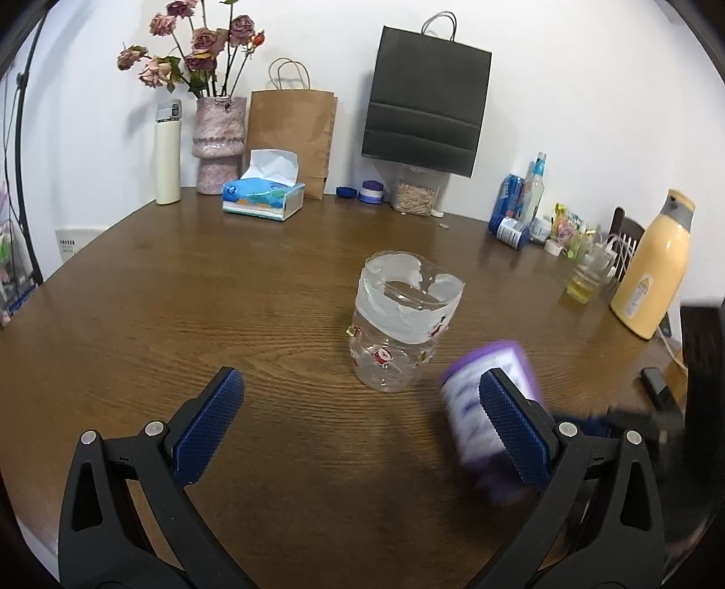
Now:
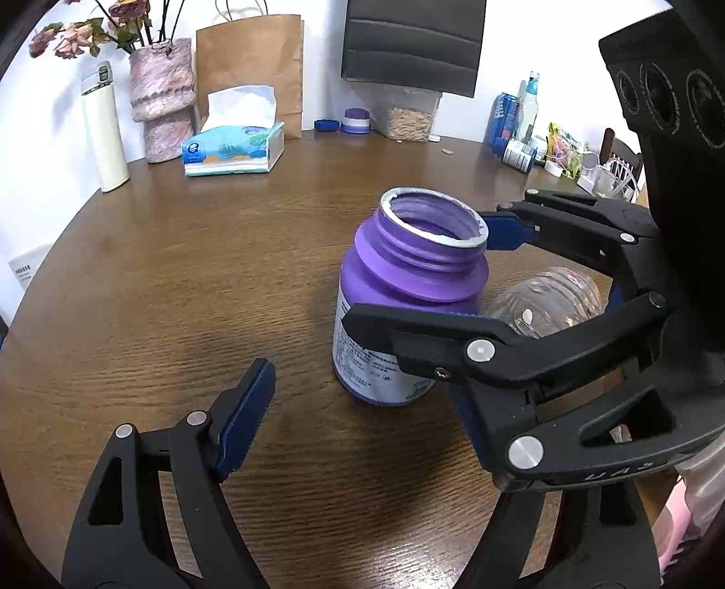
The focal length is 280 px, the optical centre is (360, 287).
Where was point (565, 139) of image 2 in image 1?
[571, 220]
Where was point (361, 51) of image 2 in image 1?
[377, 131]
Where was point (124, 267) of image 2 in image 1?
[162, 256]
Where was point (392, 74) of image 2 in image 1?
[399, 153]
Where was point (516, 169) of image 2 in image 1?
[508, 245]
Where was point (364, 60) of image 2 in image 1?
[379, 139]
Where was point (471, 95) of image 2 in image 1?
[469, 175]
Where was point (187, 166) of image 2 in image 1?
[224, 203]
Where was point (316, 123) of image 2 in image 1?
[338, 189]
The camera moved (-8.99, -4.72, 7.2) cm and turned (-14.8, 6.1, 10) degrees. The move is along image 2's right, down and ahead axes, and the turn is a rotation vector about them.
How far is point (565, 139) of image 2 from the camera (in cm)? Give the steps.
Match in image 1: (571, 220)
Lens distortion: too large to triangulate
Depth ≈ 60.4 cm
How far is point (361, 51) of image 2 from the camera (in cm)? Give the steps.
Match in image 1: (377, 131)
Lens distortion: too large to triangulate
Depth ≈ 35.3 cm
